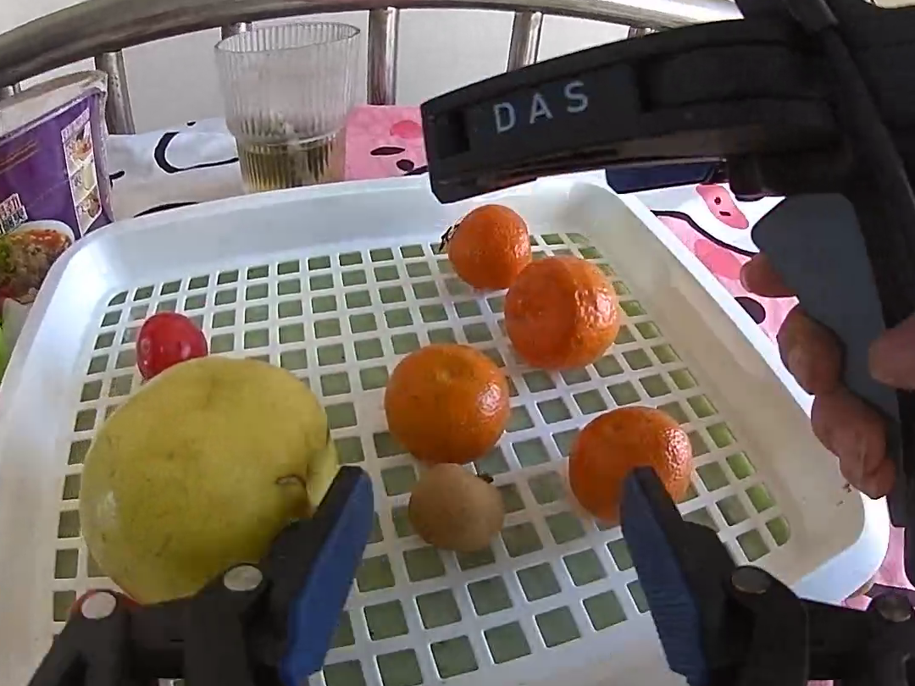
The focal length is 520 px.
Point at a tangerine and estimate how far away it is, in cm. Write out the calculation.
Position in the image: (490, 246)
Opposite edges: (462, 279), (517, 213)
Size in the image = sqrt((517 - 462)**2 + (279 - 213)**2) = 86 px
True size ~ 3.9 cm
Distance from the camera = focal length * true size / size in the image = 520 * 3.9 / 86 = 23.6 cm
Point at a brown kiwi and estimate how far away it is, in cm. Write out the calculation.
Position in the image: (457, 509)
Opposite edges: (411, 494), (503, 525)
Size in the image = sqrt((503 - 411)**2 + (525 - 494)**2) = 97 px
True size ~ 2.8 cm
Distance from the camera = focal length * true size / size in the image = 520 * 2.8 / 97 = 15.0 cm
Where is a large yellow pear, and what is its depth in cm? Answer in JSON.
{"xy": [202, 475], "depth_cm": 8.8}
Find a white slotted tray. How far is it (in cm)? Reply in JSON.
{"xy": [342, 221], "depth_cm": 25.1}
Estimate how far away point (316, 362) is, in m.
0.20
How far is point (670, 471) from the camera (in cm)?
14.6
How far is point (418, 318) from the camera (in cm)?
22.5
